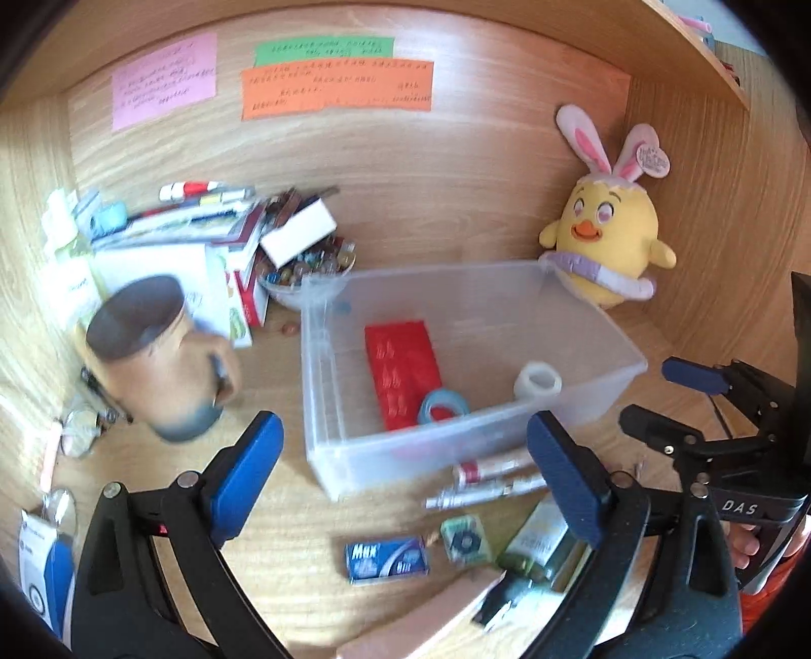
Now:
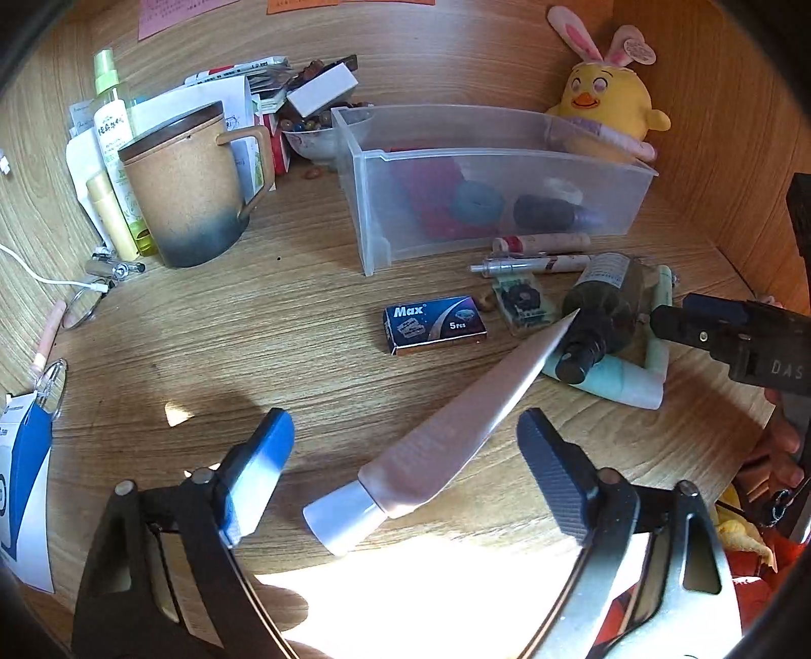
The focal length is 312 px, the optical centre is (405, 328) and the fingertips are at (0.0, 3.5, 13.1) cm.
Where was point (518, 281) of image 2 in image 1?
[465, 523]
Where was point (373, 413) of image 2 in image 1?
[335, 622]
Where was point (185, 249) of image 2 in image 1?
[168, 433]
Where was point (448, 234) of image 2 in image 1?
[409, 459]
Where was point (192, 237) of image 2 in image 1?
[172, 427]
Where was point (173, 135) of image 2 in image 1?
[135, 351]
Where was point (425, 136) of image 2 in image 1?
[401, 303]
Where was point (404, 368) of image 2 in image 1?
[359, 592]
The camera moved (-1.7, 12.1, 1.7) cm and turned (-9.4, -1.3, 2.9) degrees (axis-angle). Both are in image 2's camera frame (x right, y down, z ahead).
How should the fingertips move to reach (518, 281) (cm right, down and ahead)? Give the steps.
Match in image 1: (465, 523)
Lens distortion: too large to triangulate
Depth ≈ 17.0 cm
Right of the camera ≈ 6.5 cm
Down from the camera ≈ -2.7 cm
From the fingertips = (right, down, depth) - fingertips = (6.5, -2.7, 17.0) - (0.0, 3.5, 13.1) = (6.5, -6.2, 3.9) cm
Between the fingers? no
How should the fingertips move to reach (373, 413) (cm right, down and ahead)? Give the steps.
Match in image 1: (335, 622)
Lens distortion: too large to triangulate
Depth ≈ 13.3 cm
Right of the camera ≈ -1.4 cm
Down from the camera ≈ 3.8 cm
From the fingertips = (right, down, depth) - fingertips = (-1.4, 3.8, 13.3) - (0.0, 3.5, 13.1) = (-1.4, 0.3, 0.2) cm
Between the fingers? yes
